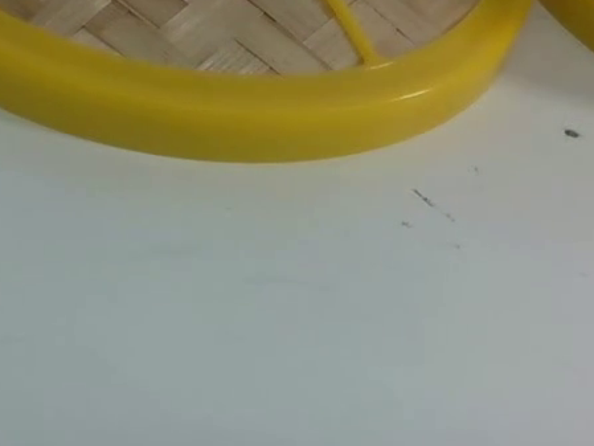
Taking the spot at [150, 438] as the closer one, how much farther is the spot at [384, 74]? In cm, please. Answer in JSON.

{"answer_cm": 8.5}

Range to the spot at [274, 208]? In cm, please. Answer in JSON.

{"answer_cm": 30.2}

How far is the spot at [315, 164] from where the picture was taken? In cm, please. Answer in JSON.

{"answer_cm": 31.9}

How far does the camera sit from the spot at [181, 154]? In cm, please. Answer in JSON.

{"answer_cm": 30.7}

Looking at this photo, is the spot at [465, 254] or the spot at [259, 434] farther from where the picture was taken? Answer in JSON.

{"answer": "spot at [465, 254]"}

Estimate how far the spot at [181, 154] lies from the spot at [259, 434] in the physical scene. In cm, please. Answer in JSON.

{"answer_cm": 8.8}

